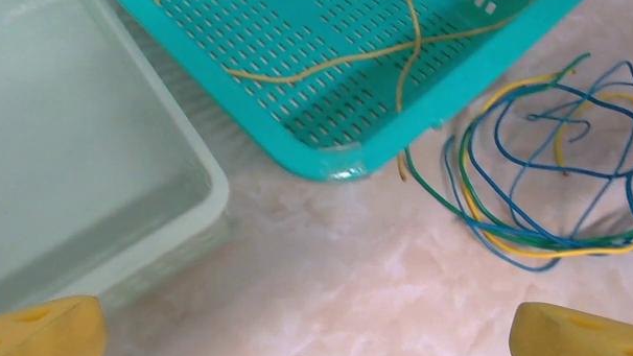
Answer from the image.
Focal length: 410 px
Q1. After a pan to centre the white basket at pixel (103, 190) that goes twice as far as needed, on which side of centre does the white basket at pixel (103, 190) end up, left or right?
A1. Right.

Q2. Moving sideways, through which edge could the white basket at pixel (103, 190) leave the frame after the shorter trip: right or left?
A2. Left.

